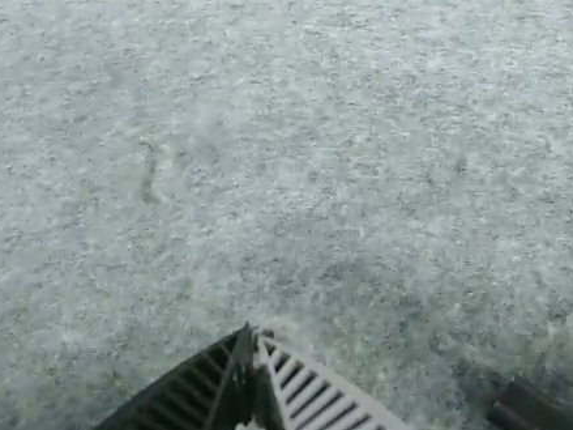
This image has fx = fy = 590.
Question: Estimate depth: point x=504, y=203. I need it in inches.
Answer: 10.1

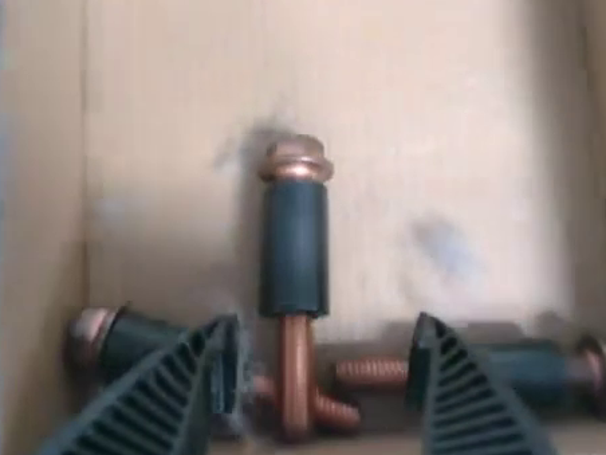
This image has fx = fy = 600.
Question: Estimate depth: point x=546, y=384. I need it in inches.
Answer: 6.1

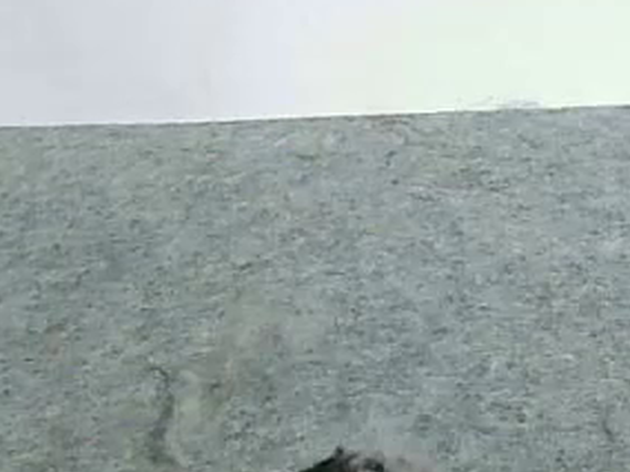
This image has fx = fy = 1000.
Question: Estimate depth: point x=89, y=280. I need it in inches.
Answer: 14.7

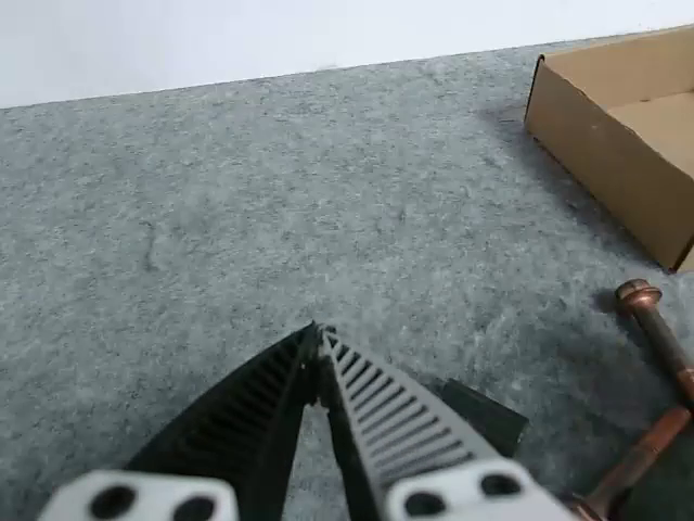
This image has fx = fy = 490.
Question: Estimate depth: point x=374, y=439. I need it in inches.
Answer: 3.5

